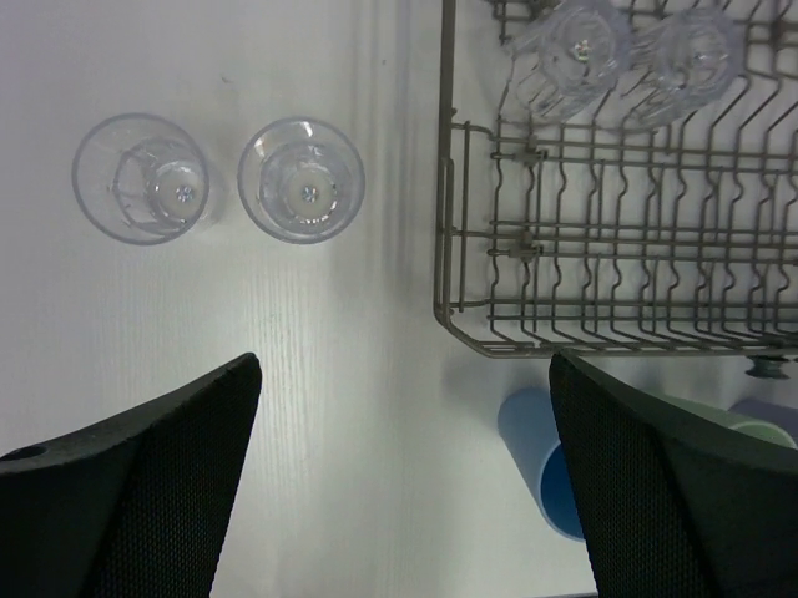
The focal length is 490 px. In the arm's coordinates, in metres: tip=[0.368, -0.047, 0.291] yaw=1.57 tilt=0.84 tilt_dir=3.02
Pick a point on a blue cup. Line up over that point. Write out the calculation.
Blue cup: at (528, 426)
Where the gripper would land: (362, 308)
Gap right in the image ≈ 0.122 m
Gap up in the image ≈ -0.088 m
Image right, in the arm's axes = (cos(yaw), sin(yaw)) = (cos(1.57), sin(1.57)) = (0.001, 1.000)
Image up, in the arm's axes = (-sin(yaw), cos(yaw)) = (-1.000, 0.001)
Move = gap right × image right + gap up × image up = 0.122 × (0.001, 1.000) + (-0.088) × (-1.000, 0.001) = (0.088, 0.122) m
Target = tip + move = (0.368, -0.047) + (0.088, 0.122) = (0.456, 0.075) m
Distance to move = √(0.088² + 0.122²) = 0.150 m
Lined up before the move (within 0.02 m)? 0.150 ≥ 0.02, so no
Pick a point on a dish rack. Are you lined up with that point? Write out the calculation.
Dish rack: at (589, 242)
Where the gripper would land: (362, 308)
Gap right in the image ≈ 0.203 m
Gap up in the image ≈ 0.057 m
Image right, in the arm's axes = (cos(yaw), sin(yaw)) = (cos(1.57), sin(1.57)) = (0.001, 1.000)
Image up, in the arm's axes = (-sin(yaw), cos(yaw)) = (-1.000, 0.001)
Move = gap right × image right + gap up × image up = 0.203 × (0.001, 1.000) + 0.057 × (-1.000, 0.001) = (-0.057, 0.203) m
Target = tip + move = (0.368, -0.047) + (-0.057, 0.203) = (0.311, 0.156) m
Distance to move = √((-0.057)² + 0.203²) = 0.211 m
Lined up (within 0.02 m)? 0.211 ≥ 0.02, so no
